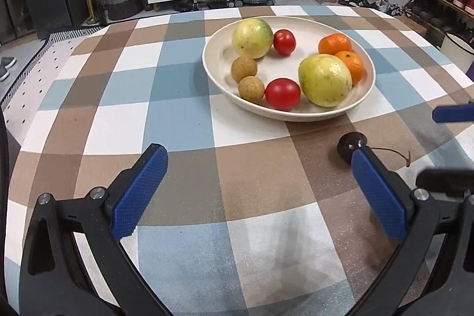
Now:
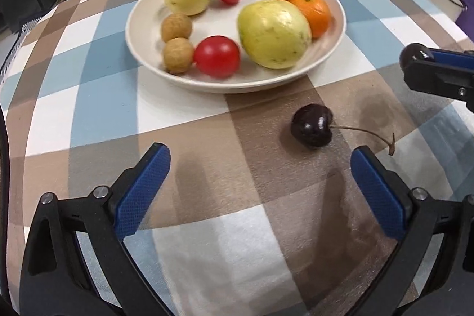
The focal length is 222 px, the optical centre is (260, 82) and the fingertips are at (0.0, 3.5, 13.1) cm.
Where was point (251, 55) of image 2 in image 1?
[309, 94]
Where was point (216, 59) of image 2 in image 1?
[284, 96]
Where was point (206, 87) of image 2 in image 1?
[278, 114]
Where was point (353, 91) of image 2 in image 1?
[379, 126]
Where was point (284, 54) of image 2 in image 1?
[335, 95]
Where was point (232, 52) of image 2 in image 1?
[295, 91]
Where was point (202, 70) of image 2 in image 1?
[270, 102]
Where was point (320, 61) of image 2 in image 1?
[357, 103]
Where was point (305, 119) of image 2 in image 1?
[348, 142]
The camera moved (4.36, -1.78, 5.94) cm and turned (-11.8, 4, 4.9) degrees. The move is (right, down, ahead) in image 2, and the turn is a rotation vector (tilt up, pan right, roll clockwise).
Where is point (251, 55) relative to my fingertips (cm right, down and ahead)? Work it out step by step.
Match in image 1: (309, 94)
Lens distortion: small
With the camera's turn undone = (309, 94) rotated by (11.8, -4, -4.9) degrees = (292, 45)
Shift in x = 292 - 251 = 41 px
Pixels from centre = 292 - 260 = 32 px
Depth = (focal length · move right - pixels from centre · move ahead) / shift = (222 · 4.36 - 32 · 5.94) / 41 = (967.92 - 190.08) / 41 = 777.84 / 41 = 19.0 cm
Right of the camera = (x - centre x) · depth / focal length = (251 - 260) · 19.0 / 222 = -0.8 cm
Down from the camera = (y - centre y) · depth / focal length = (55 - 82) · 19.0 / 222 = -2.3 cm
From the fingertips = (right, down, depth) - fingertips = (-0.8, -2.3, 19.0) - (0.0, 3.5, 13.1) = (-0.8, -5.8, 5.9) cm
Between the fingers? no
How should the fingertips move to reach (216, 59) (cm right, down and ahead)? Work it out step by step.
Match in image 1: (284, 96)
Lens distortion: small
With the camera's turn undone = (284, 96) rotated by (11.8, -4, -4.9) degrees = (268, 49)
Shift in x = 268 - 216 = 52 px
Pixels from centre = 268 - 260 = 8 px
Depth = (focal length · move right - pixels from centre · move ahead) / shift = (222 · 4.36 - 8 · 5.94) / 52 = (967.92 - 47.52) / 52 = 920.4 / 52 = 17.7 cm
Right of the camera = (x - centre x) · depth / focal length = (216 - 260) · 17.7 / 222 = -3.5 cm
Down from the camera = (y - centre y) · depth / focal length = (59 - 82) · 17.7 / 222 = -1.8 cm
From the fingertips = (right, down, depth) - fingertips = (-3.5, -1.8, 17.7) - (0.0, 3.5, 13.1) = (-3.5, -5.3, 4.6) cm
Between the fingers? no
